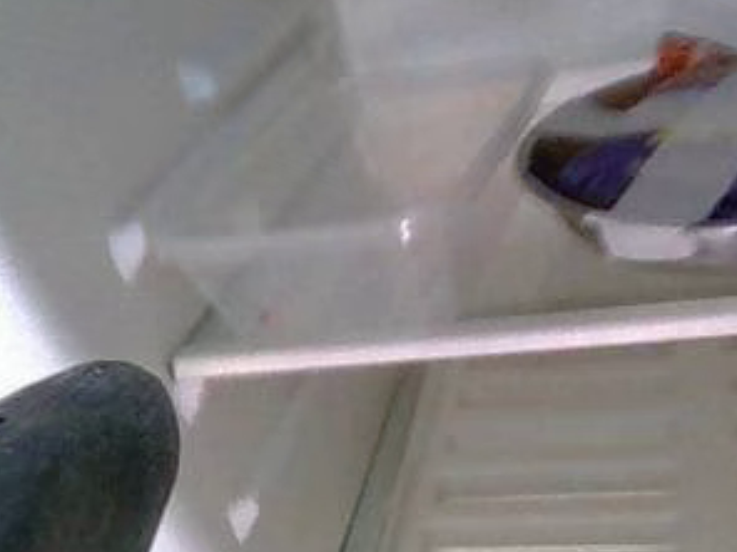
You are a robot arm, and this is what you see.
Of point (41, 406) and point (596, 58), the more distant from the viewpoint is point (596, 58).
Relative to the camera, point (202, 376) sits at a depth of 41.0 cm.
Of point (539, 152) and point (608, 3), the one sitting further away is point (608, 3).
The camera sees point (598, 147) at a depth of 37.6 cm.
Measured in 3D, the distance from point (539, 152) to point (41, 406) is 31.1 cm.
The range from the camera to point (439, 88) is 55.0 cm.
